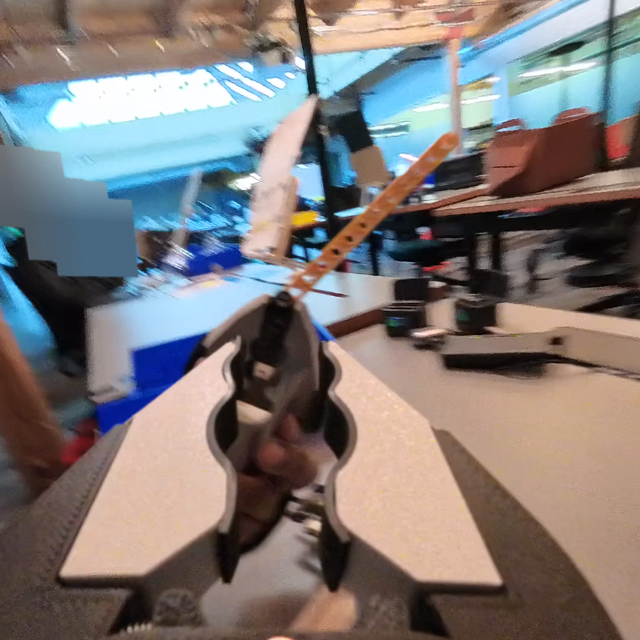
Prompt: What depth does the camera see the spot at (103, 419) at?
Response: 42.6 cm

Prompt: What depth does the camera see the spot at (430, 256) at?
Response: 310.8 cm

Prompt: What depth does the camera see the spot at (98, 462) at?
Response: 7.6 cm

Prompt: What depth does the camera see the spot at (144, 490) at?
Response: 7.0 cm

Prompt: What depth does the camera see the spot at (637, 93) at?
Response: 534.9 cm

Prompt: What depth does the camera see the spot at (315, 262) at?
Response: 17.4 cm

